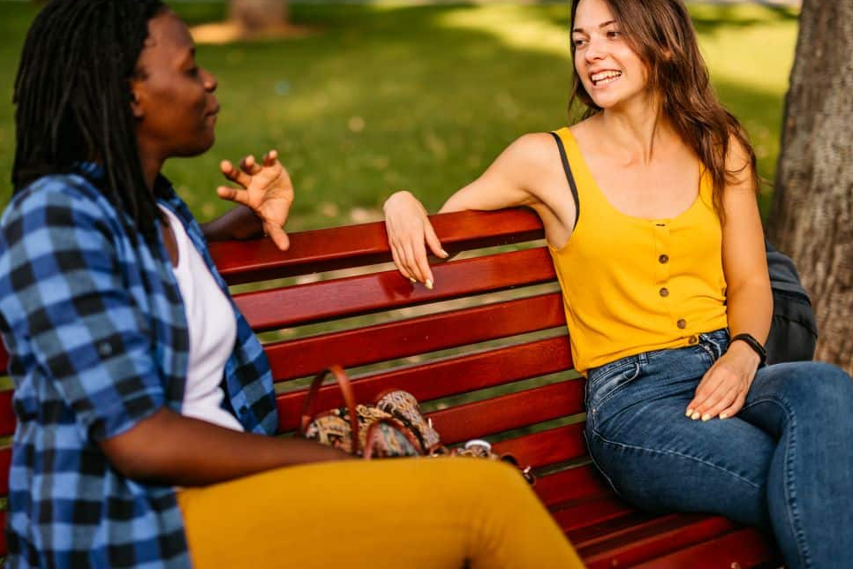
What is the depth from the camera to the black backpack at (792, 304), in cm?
309.8
